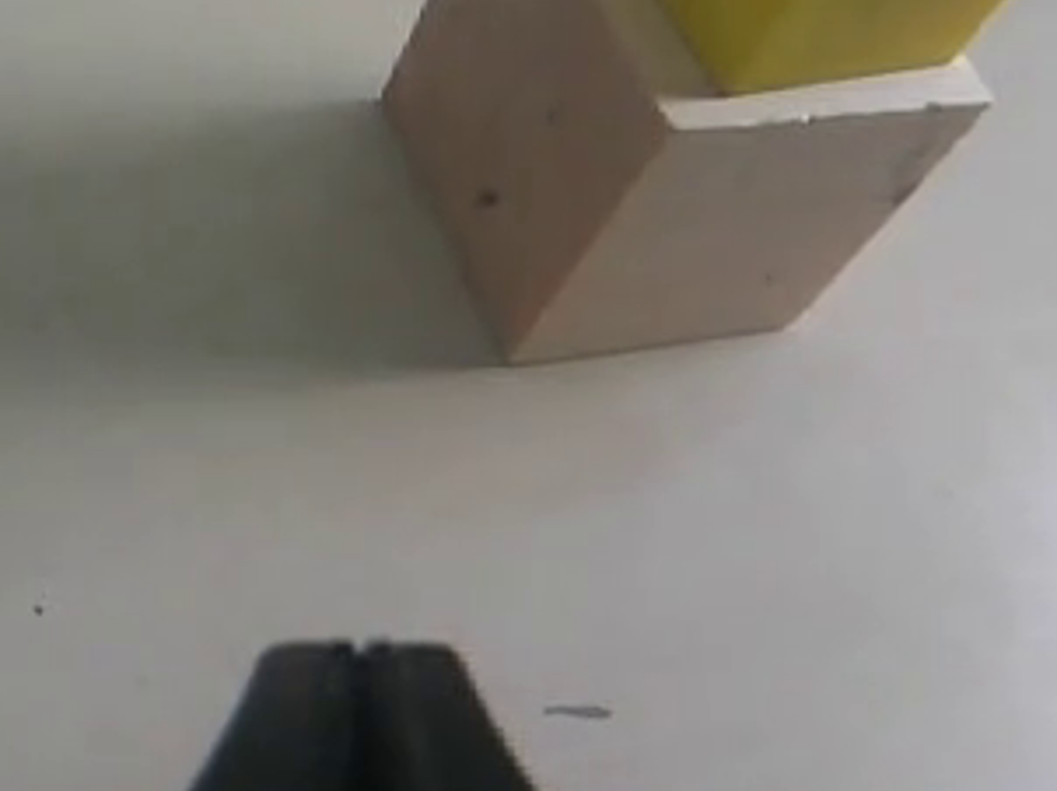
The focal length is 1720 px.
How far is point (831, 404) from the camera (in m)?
0.394
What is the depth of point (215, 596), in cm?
31.5
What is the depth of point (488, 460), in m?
0.353
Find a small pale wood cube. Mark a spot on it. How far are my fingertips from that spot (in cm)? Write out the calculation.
Where the fingertips would meet: at (381, 773), depth ≈ 12.0 cm
Small pale wood cube: at (624, 208), depth ≈ 32.8 cm
Ahead = object depth - fingertip depth = 32.8 - 12.0 = 20.8 cm
Right of the fingertips ≈ 4.9 cm
Down from the fingertips ≈ -5.2 cm
Total distance = √(ahead² + right² + down²) = √(20.8² + 4.9² + (-5.2)²) = 22.0 cm
